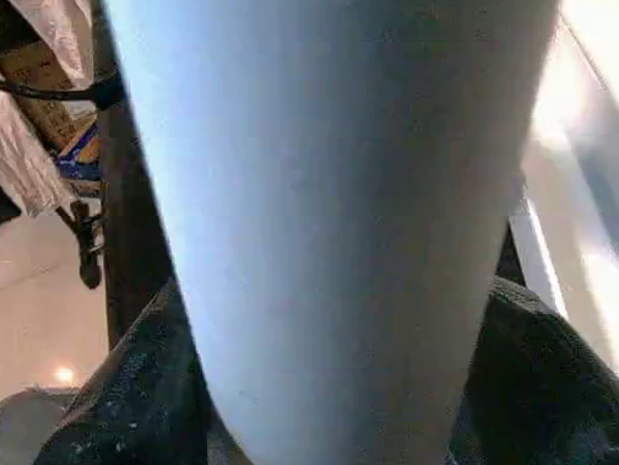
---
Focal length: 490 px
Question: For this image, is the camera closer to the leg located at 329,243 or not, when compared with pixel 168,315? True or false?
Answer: True

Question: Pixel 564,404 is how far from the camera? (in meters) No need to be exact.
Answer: 0.06

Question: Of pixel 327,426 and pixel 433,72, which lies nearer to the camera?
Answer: pixel 433,72

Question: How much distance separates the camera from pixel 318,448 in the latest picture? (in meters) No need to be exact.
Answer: 0.07

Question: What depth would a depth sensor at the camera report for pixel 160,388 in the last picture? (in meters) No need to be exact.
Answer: 0.06

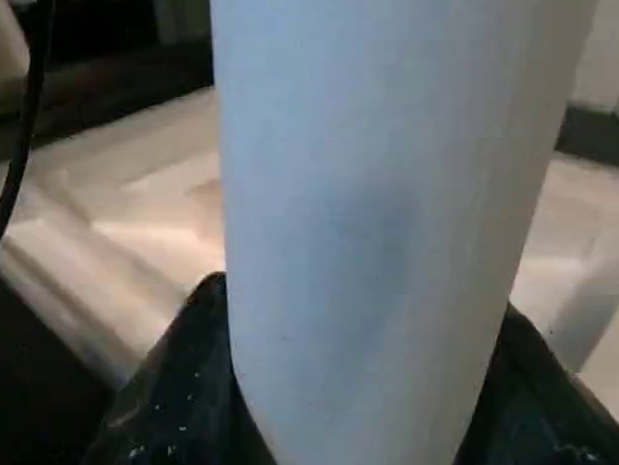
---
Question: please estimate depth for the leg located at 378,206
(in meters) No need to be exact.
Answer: 0.05

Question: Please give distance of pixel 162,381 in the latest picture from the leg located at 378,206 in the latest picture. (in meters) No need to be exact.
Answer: 0.04

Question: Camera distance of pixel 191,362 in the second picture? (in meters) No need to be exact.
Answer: 0.06

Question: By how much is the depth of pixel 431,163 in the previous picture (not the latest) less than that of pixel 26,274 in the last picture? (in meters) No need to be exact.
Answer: 0.31

